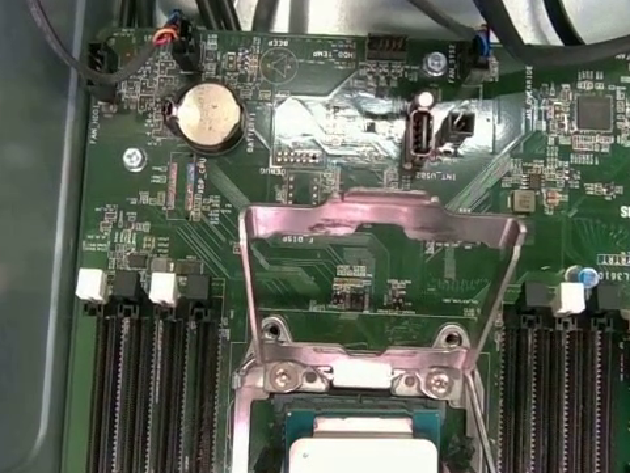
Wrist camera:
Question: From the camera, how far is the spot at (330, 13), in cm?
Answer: 18.7 centimetres.

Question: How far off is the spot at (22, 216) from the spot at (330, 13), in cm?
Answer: 12.1 centimetres.

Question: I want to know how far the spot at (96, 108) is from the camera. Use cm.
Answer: 17.1 centimetres.

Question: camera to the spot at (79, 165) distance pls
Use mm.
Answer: 167 millimetres.

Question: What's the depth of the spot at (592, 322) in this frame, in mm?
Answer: 147 millimetres.

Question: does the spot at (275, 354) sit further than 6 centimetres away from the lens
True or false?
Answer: True.

